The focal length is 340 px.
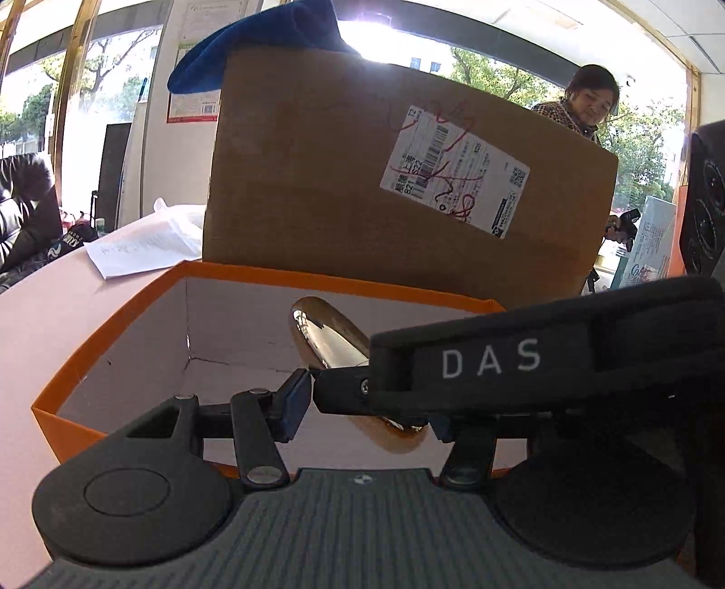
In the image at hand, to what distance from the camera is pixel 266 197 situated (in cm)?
26.0

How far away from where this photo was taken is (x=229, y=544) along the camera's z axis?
0.130ft

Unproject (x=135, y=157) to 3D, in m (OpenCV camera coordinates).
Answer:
(-1.331, -0.805, 1.524)

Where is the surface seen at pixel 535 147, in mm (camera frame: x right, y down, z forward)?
(166, -144, 276)

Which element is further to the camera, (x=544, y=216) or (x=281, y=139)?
(x=544, y=216)

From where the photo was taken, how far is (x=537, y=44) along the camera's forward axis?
273.8 centimetres

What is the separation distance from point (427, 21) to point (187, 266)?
3819 mm

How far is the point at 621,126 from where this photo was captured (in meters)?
2.90

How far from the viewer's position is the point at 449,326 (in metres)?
0.07

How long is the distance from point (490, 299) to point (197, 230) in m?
0.59

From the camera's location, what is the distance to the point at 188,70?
214mm

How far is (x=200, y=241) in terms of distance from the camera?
597 millimetres

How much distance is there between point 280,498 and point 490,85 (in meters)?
4.12

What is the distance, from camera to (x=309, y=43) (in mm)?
213

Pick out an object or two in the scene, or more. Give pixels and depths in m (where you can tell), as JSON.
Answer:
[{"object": "orange box", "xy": [113, 326], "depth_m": 0.162}, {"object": "pink worktop", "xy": [45, 317]}]

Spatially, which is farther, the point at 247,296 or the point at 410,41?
the point at 410,41

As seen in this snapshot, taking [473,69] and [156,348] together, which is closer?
[156,348]

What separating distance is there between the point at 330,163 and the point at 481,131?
13.9 centimetres
